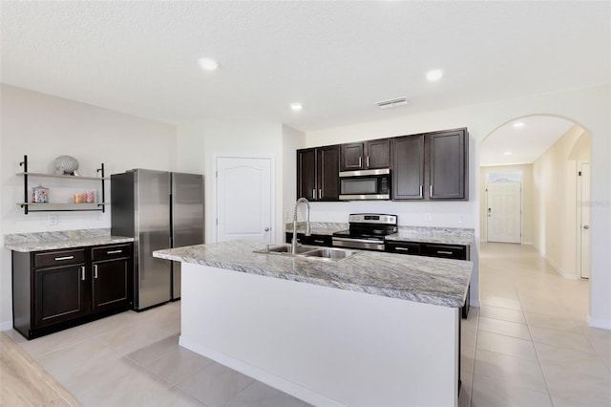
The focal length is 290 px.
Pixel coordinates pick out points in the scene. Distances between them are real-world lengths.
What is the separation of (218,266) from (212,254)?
296mm

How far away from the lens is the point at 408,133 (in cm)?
415

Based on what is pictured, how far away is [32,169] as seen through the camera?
3.22 metres

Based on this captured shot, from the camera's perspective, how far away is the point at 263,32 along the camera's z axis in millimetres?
2123

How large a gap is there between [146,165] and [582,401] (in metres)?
5.14

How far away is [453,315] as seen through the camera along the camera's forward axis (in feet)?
4.78

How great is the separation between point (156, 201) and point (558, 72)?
4.52 m

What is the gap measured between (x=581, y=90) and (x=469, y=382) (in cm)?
321

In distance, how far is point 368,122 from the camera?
14.7ft

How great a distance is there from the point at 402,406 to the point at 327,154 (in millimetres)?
3478

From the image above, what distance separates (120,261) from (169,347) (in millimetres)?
1403

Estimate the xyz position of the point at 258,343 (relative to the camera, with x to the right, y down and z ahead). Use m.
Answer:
(-0.35, 1.04, 2.19)

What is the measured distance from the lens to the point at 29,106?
10.5ft

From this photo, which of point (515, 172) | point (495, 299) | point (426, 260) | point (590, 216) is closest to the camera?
point (426, 260)

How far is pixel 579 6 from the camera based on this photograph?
6.05 feet

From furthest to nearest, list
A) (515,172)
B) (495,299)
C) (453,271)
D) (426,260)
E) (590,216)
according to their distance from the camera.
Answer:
(515,172) > (495,299) > (590,216) > (426,260) > (453,271)

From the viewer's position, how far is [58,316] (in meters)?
2.99

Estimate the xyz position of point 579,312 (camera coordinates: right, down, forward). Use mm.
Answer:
(3201, 1275, 3430)

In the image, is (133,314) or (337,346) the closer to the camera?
(337,346)

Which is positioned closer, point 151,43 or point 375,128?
point 151,43

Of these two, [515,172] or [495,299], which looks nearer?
[495,299]

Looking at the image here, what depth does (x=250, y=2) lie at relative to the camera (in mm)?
1822

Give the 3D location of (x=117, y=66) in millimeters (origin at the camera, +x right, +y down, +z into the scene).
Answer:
(-1686, -1231, 2643)
